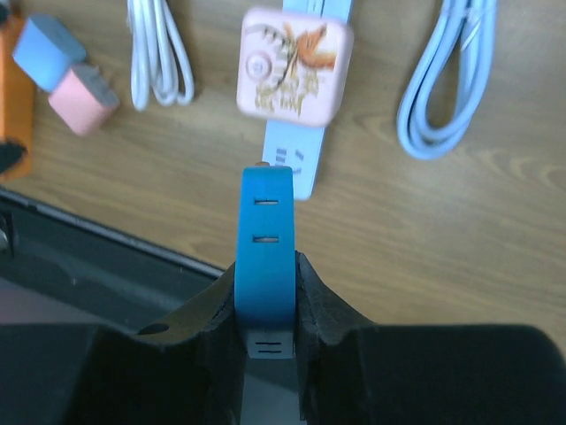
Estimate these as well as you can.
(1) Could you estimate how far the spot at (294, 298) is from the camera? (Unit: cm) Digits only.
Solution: 9.3
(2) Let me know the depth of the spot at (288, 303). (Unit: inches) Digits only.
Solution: 3.7
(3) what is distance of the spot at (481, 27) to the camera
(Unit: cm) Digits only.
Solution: 19.8
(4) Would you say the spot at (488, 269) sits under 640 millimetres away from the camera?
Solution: Yes.
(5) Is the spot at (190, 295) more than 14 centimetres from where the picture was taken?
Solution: No.
